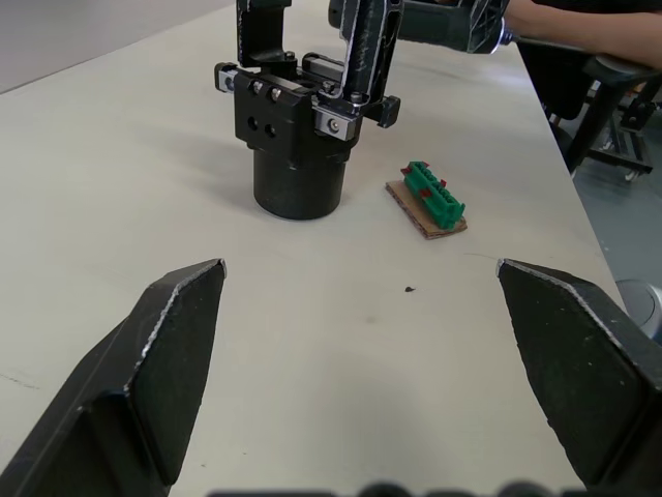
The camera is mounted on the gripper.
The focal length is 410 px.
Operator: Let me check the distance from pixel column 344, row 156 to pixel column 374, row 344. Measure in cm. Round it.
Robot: Best guess: 9 centimetres.
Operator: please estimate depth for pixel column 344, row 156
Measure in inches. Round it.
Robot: Around 8 inches.
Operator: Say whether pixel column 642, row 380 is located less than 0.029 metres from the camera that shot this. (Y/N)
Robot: N
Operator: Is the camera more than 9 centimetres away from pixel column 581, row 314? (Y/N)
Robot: N
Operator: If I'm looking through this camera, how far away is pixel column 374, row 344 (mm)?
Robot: About 159 millimetres.
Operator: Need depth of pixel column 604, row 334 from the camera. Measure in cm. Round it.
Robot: Somewhere near 7 centimetres.
